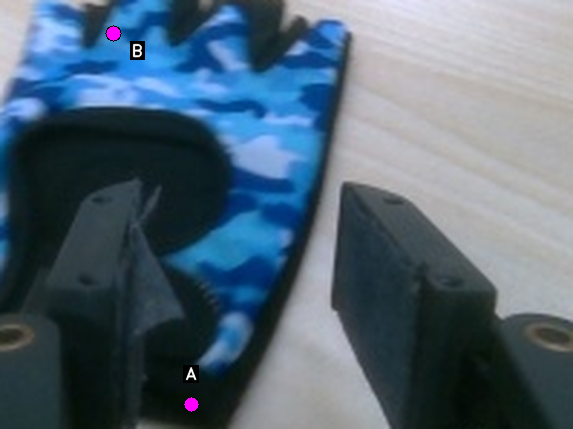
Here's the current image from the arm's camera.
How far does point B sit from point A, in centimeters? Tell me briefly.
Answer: ~10.1 centimeters
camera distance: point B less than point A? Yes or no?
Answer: no
